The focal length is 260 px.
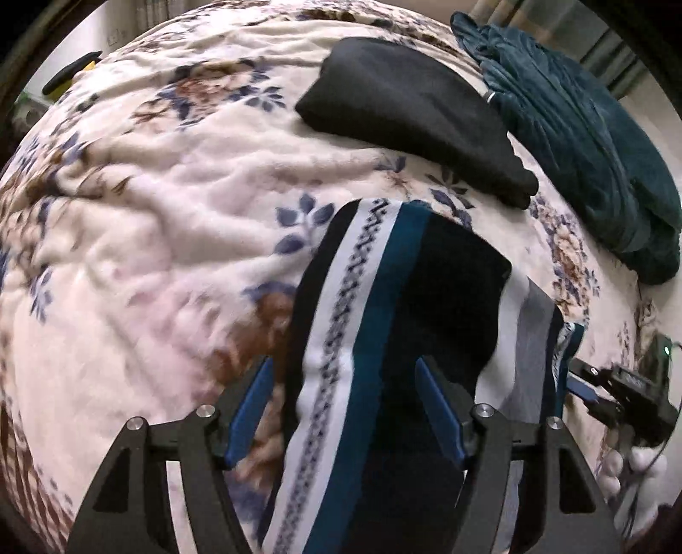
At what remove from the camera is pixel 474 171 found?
0.239 metres

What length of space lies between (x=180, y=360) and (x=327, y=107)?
0.243 m

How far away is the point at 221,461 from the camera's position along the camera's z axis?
5.7 cm

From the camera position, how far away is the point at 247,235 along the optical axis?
6.17 inches

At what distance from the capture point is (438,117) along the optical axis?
22.9 centimetres

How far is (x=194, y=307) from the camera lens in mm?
134

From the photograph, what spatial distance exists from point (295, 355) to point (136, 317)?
10.3 centimetres

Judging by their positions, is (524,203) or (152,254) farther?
(524,203)

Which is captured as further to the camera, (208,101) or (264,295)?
(208,101)

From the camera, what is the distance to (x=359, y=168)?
207mm

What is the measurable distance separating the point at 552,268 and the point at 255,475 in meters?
0.364

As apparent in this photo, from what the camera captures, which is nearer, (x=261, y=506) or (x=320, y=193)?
(x=261, y=506)

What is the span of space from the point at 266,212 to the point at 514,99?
49.6 cm

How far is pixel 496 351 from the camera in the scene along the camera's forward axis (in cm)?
14.5

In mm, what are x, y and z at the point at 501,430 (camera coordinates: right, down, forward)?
(49, 43, 60)

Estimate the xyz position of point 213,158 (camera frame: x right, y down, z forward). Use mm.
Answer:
(-105, -106, 176)

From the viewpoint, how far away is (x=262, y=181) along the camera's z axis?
0.179 metres
